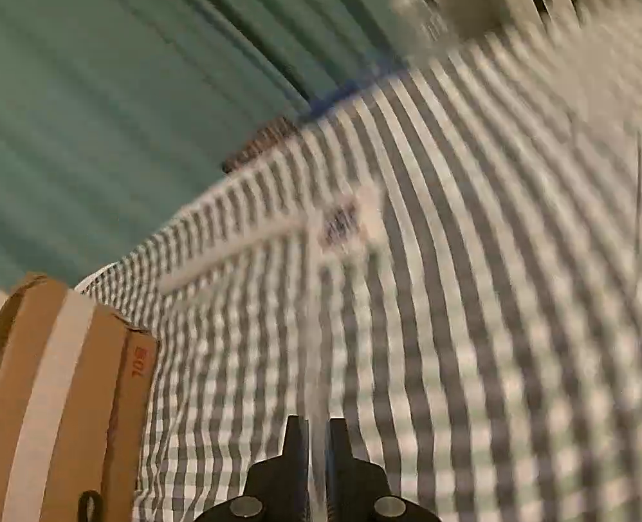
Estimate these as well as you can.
> The point at (514, 513) or the box at pixel (58, 428), farther from camera?
A) the box at pixel (58, 428) B) the point at (514, 513)
A) the box at pixel (58, 428)
> Estimate the camera's range to the point at (581, 412).
A) 74 mm B) 106 mm
B) 106 mm
> the depth at the point at (98, 230)?
A) 451 mm B) 891 mm
B) 891 mm
> Could you work out the distance between the box at pixel (58, 428) and the point at (514, 513)?
A) 536 mm B) 1643 mm C) 306 mm D) 938 mm
C) 306 mm
> Given the point at (276, 298) and the point at (97, 100), return the one closer to the camera.
A) the point at (276, 298) B) the point at (97, 100)
A) the point at (276, 298)
> Which is closest to the camera between the point at (241, 286) and the point at (81, 110)?
A) the point at (241, 286) B) the point at (81, 110)
A) the point at (241, 286)
> How far is the point at (276, 298) to the point at (98, 230)?
A) 1324 mm B) 844 mm
B) 844 mm
